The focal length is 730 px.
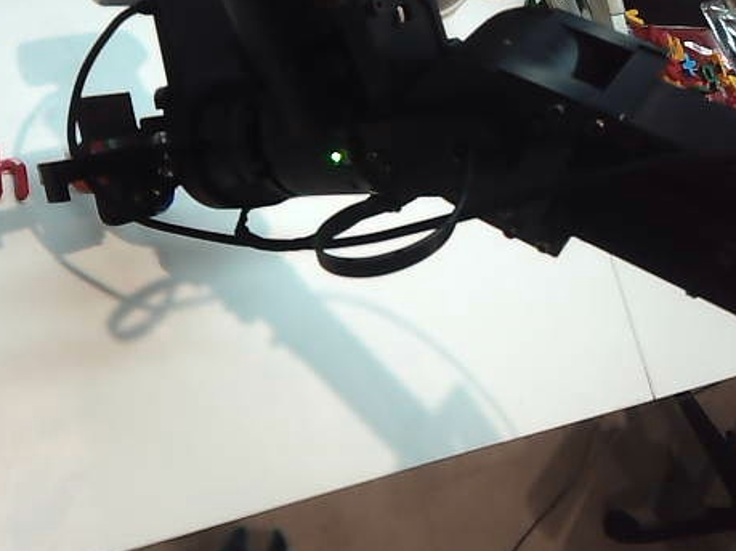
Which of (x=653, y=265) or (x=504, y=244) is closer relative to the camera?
(x=653, y=265)

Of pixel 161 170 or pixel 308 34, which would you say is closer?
pixel 308 34

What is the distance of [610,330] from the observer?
0.656 metres

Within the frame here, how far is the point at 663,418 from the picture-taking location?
1941 millimetres

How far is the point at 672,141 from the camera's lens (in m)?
0.214

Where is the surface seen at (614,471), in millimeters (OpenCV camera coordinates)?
(589, 470, 1793)

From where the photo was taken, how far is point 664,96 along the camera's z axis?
0.228 m

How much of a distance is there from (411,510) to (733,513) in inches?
31.74

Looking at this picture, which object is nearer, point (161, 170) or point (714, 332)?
point (161, 170)

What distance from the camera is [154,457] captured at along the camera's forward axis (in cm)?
40.9

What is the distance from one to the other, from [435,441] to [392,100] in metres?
0.323

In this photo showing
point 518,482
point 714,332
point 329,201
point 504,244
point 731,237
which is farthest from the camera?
point 518,482

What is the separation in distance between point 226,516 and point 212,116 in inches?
9.42

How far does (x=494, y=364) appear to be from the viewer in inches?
22.40

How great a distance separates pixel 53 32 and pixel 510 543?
1.420 metres

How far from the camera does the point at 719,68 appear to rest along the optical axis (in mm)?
885

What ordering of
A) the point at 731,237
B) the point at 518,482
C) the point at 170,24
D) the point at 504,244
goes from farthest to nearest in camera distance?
1. the point at 518,482
2. the point at 504,244
3. the point at 170,24
4. the point at 731,237

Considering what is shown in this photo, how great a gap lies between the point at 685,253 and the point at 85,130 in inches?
9.82

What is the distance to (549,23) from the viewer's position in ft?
0.797

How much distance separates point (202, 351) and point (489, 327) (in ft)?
0.785

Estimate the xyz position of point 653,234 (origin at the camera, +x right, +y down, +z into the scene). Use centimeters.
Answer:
(8.6, -1.2, 22.6)

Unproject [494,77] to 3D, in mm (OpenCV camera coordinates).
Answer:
(38, -60, 222)

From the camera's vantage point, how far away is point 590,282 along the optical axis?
0.660 m
